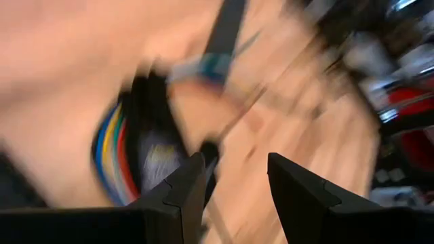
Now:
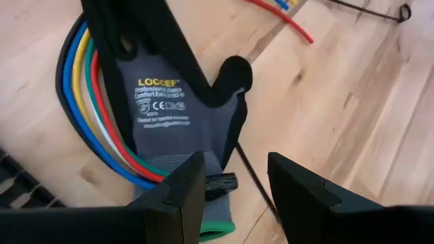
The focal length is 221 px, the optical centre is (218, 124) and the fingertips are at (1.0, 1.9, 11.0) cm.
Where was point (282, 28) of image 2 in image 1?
[239, 120]
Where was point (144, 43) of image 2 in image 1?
[156, 121]
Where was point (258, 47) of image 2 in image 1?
[224, 131]
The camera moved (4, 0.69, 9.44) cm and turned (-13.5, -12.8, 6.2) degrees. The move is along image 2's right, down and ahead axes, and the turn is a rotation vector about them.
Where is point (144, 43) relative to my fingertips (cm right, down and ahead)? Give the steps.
Same point in image 1: (156, 121)
Lens distortion: small
Corrected for the turn = (156, 121) rotated by (13.5, 12.8, -6.2) degrees = (203, 73)
Parallax in x = 203 - 144 = 59 px
Pixels from centre = 203 - 218 = -15 px
Depth = (focal length × move right - pixels from centre × move ahead) / parallax = (221 × 4 - (-15) × 9.44) / 59 = (884 - (-141.6)) / 59 = 1025.6 / 59 = 17.4 cm
Right of the camera = (x - centre x) × depth / focal length = (144 - 218) × 17.4 / 221 = -5.8 cm
Down from the camera = (y - centre y) × depth / focal length = (43 - 124) × 17.4 / 221 = -6.4 cm
From the fingertips = (right, down, depth) - fingertips = (-5.8, -6.4, 17.4) - (1.0, 1.9, 11.0) = (-6.8, -8.3, 6.4) cm
Between the fingers? no
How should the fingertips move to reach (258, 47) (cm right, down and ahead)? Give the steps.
Same point in image 1: (224, 131)
Lens distortion: small
Corrected for the turn = (224, 131) rotated by (13.5, 12.8, -6.2) degrees = (273, 74)
Parallax in y = 74 - 47 = 27 px
Pixels from centre = 74 - 124 = -50 px
Depth = (focal length × move down - pixels from centre × move ahead) / parallax = (221 × 0.69 - (-50) × 9.44) / 27 = (152.49 - (-472)) / 27 = 624.49 / 27 = 23.1 cm
Right of the camera = (x - centre x) × depth / focal length = (258 - 218) × 23.1 / 221 = 4.2 cm
Down from the camera = (y - centre y) × depth / focal length = (47 - 124) × 23.1 / 221 = -8.0 cm
From the fingertips = (right, down, depth) - fingertips = (4.2, -8.0, 23.1) - (1.0, 1.9, 11.0) = (3.2, -9.9, 12.1) cm
Between the fingers? no
